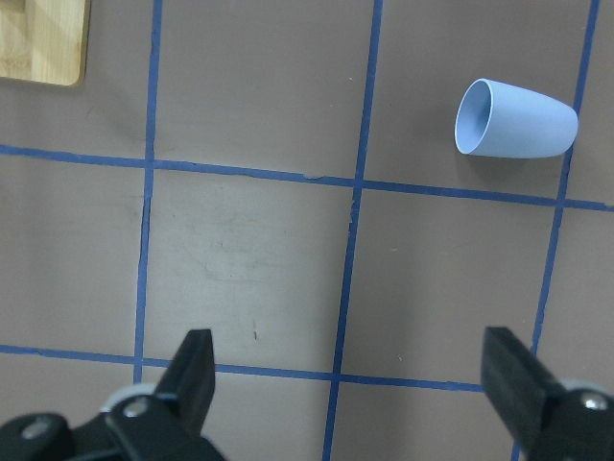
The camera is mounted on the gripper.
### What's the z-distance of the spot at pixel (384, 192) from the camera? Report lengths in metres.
0.473

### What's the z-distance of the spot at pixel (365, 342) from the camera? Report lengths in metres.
0.487

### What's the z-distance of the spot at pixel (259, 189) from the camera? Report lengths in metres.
0.454

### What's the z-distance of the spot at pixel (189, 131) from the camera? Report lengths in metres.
0.439

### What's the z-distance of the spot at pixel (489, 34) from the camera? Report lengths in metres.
0.473

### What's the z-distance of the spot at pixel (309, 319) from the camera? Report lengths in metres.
0.475

